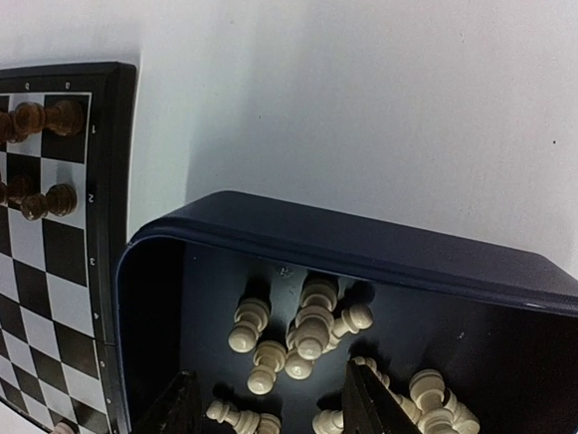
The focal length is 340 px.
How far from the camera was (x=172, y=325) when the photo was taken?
153mm

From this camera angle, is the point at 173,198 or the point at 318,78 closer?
the point at 318,78

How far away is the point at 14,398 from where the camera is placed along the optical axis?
7.78 inches

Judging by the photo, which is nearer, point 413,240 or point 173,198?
point 413,240

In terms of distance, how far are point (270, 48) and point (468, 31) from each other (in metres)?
0.085

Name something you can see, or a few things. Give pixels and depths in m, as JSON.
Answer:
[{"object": "board", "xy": [112, 171], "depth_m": 0.139}]

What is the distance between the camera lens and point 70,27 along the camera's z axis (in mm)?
137

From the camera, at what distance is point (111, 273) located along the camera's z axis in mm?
151

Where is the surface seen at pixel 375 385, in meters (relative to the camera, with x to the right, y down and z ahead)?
(0.023, 0.044, 0.080)

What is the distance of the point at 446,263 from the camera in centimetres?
9.5

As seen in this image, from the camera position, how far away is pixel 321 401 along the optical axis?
0.162m

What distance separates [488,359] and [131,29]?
239mm

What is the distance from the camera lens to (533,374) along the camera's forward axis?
0.131 metres

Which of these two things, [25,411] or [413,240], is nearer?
[413,240]

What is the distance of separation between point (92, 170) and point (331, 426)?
0.168 metres

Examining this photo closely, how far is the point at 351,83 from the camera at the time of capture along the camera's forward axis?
128 millimetres

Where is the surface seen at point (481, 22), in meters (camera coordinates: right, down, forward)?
(0.082, -0.082, 0.113)

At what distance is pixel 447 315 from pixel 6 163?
241 millimetres
